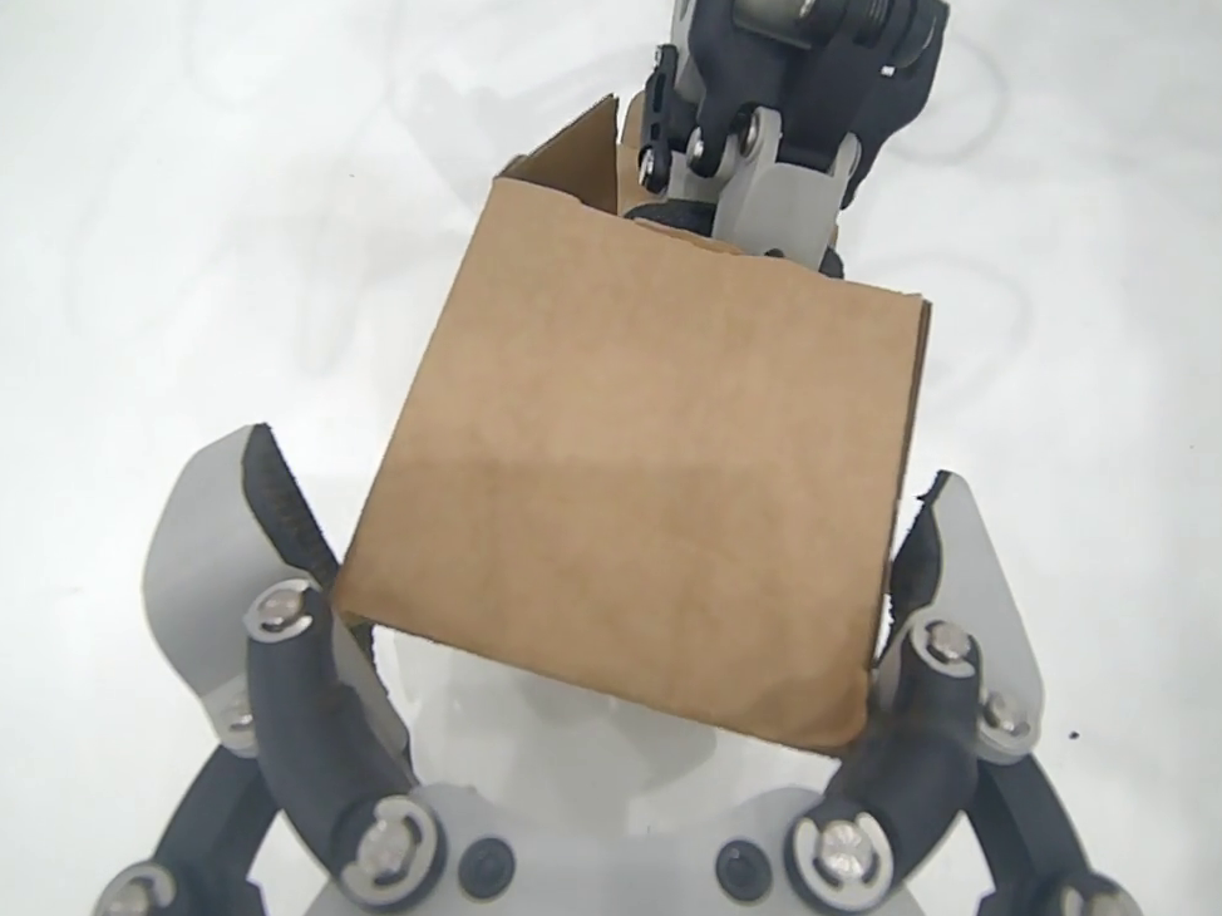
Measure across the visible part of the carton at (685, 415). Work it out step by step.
Actual size ≈ 8.8 cm
Endpoints: (429, 341), (904, 478)
Apparent size = √((904 − 429)² + (478 − 341)²) = 494 px
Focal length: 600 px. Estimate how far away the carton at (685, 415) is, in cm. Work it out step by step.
Distance = focal length × actual size / apparent size = 600 × 8.8 / 494 = 10.7 cm
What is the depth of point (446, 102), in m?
0.214
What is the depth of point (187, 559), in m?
0.077
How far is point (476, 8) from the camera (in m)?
0.228
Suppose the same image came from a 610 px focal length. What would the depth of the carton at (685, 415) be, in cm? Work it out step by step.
Distance = focal length × actual size / apparent size = 610 × 8.8 / 494 = 10.9 cm
